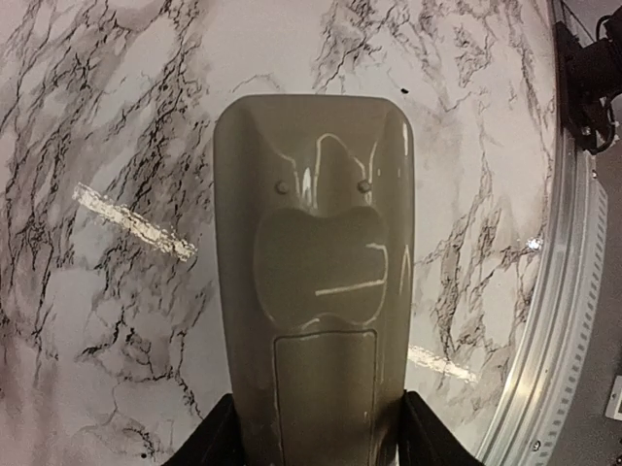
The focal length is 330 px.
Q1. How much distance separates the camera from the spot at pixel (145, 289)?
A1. The depth is 13.0cm.

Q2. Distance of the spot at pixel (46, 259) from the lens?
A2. Roughly 11.4cm.

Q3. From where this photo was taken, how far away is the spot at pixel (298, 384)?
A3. It's roughly 7.2cm from the lens.

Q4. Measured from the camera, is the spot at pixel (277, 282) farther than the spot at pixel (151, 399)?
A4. Nope.

